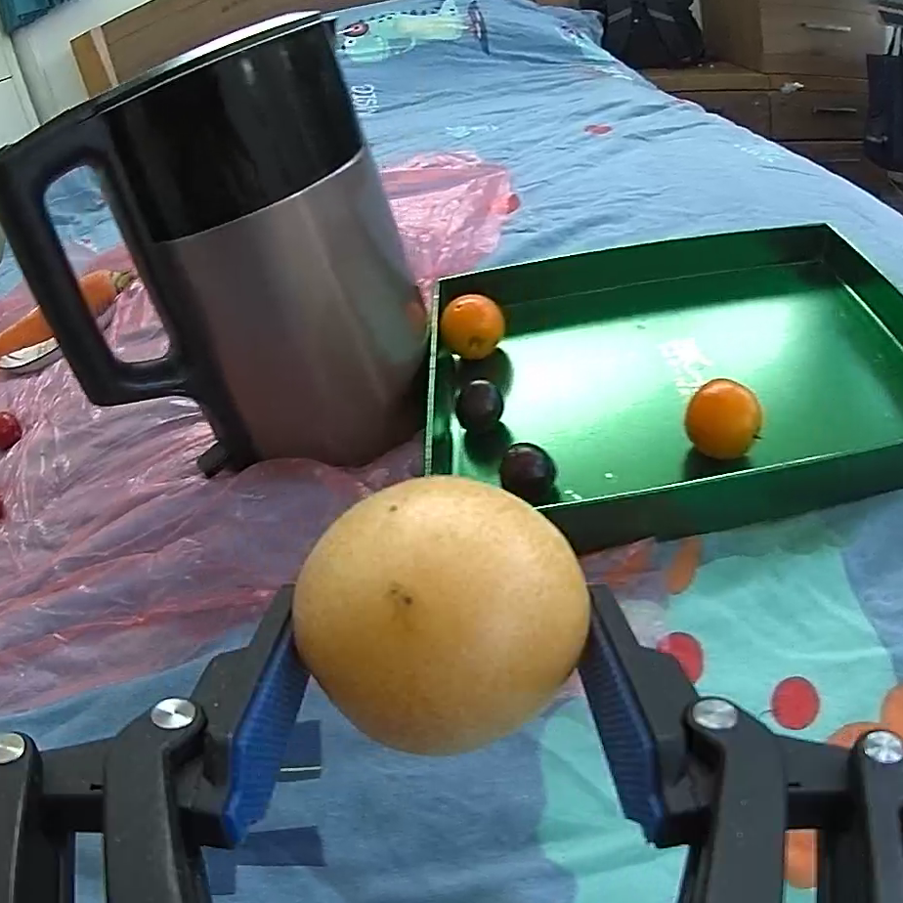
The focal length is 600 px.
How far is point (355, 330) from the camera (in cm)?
29.8
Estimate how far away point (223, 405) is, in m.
0.319
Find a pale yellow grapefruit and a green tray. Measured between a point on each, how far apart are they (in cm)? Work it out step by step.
Pale yellow grapefruit: at (444, 623), depth ≈ 8.5 cm
Green tray: at (899, 458), depth ≈ 21.6 cm
Offset in the image plane ≈ 20.9 cm
Depth offset = 21.6 − 8.5 = 13.1 cm
Total distance = √(offset in the image plane² + depth offset²) = √(20.9² + 13.1²) = 24.7 cm
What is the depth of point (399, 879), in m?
0.172
